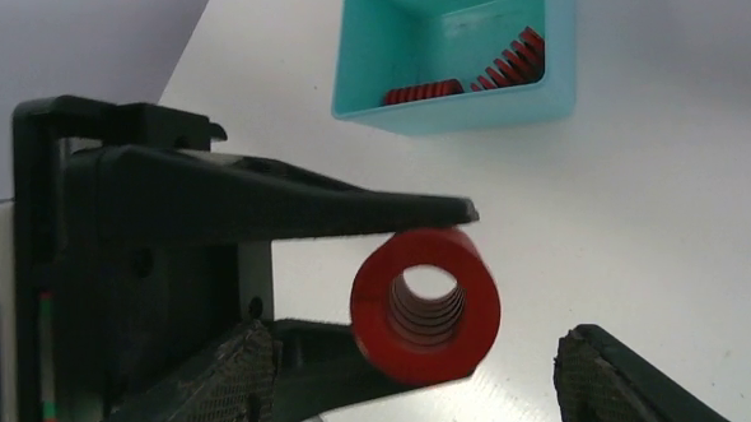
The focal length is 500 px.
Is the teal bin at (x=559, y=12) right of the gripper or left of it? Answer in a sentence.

For alignment with the teal bin at (x=559, y=12), the direction of travel is right.

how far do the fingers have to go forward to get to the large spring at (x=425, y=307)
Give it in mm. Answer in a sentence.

Ignoring sideways offset, the large spring at (x=425, y=307) is ahead of the fingertips along the gripper's axis by 21 millimeters.

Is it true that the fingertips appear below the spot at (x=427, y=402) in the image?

No.

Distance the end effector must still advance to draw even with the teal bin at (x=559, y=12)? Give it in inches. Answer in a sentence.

Looking down the gripper's axis, the fingertips are behind the teal bin at (x=559, y=12) by 8.4 inches.

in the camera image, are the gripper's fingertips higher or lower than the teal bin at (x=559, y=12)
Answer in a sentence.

The gripper's fingertips are lower in the camera image.

